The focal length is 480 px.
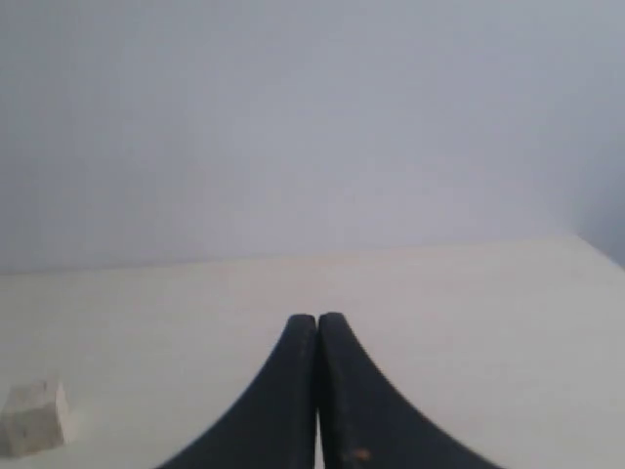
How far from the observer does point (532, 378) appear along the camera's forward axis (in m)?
0.451

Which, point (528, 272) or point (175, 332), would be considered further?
point (528, 272)

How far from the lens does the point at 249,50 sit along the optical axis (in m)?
0.618

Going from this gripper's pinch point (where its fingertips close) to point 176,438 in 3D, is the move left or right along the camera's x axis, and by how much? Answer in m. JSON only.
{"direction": "left", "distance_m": 0.113}

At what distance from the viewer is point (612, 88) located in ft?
2.145

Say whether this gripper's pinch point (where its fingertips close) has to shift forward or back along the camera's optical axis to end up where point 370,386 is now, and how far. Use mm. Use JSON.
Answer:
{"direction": "back", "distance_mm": 37}

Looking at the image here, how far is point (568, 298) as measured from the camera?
58.1 centimetres

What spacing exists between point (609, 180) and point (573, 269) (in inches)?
6.26

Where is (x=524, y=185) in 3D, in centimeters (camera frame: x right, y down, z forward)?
(31.0, -4.3, 70.2)

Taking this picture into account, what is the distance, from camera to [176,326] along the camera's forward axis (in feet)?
1.806

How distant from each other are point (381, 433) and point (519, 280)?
613mm

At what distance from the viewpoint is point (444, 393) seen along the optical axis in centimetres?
43.8

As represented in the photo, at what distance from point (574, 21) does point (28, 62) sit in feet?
2.281

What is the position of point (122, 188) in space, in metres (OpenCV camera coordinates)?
(-0.265, -0.038, 0.681)

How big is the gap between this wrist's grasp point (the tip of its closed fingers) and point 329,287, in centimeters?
50.8

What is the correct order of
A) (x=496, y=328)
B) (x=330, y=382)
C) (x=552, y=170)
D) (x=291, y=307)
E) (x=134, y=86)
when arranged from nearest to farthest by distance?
(x=330, y=382) < (x=496, y=328) < (x=291, y=307) < (x=134, y=86) < (x=552, y=170)

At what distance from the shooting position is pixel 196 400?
44.0cm

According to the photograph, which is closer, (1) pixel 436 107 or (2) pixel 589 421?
(2) pixel 589 421

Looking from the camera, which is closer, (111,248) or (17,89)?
(17,89)

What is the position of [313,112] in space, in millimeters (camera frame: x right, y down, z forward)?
(4, -138, 651)

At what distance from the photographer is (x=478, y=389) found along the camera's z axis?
1.444ft

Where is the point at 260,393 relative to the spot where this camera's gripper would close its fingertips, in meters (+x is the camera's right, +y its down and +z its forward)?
(-0.010, -0.004, -0.039)

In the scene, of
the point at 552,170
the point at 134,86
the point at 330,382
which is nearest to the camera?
the point at 330,382

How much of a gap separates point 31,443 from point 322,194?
1.449 feet

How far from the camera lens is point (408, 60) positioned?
0.629 meters

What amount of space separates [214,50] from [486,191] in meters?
0.426

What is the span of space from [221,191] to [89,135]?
0.188m
